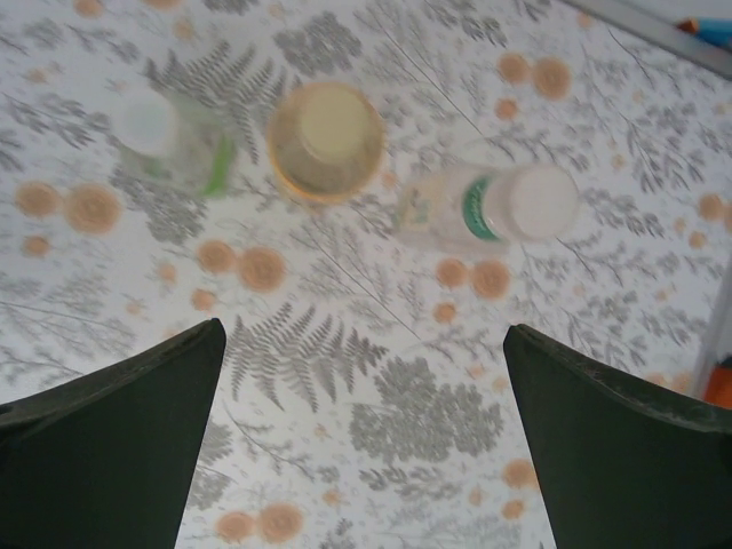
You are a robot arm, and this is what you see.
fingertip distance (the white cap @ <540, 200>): 12.4 centimeters
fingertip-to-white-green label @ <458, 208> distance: 14.8 centimeters
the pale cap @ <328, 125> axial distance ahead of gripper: 9.2 centimeters
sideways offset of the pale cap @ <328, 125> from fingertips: Left: 1.6 centimeters
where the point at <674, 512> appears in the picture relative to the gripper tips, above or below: Below
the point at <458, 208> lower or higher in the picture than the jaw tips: Higher
